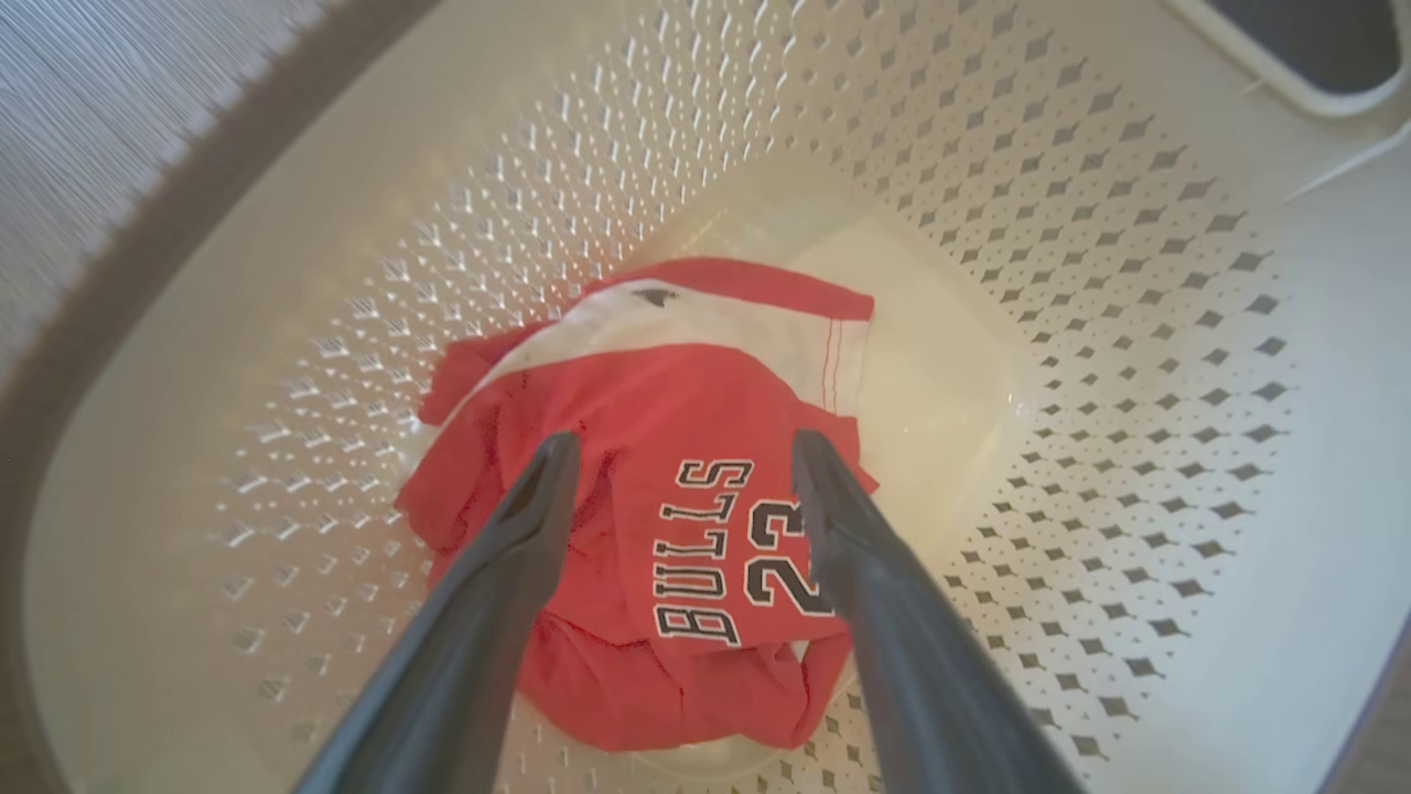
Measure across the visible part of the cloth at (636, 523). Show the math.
Real size ≈ 17.7 cm
Endpoints: (633, 271), (639, 747)
Size in pixels = √((639 − 633)² + (747 − 271)²) = 476 px
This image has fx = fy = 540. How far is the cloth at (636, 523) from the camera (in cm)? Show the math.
Distance = focal length × real size / size in pixels = 540 × 17.7 / 476 = 20.1 cm
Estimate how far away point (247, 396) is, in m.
0.12
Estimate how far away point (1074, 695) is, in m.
0.14
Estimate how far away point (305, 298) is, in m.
0.12
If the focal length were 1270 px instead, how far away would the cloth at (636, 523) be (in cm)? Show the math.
Distance = focal length × real size / size in pixels = 1270 × 17.7 / 476 = 47.2 cm
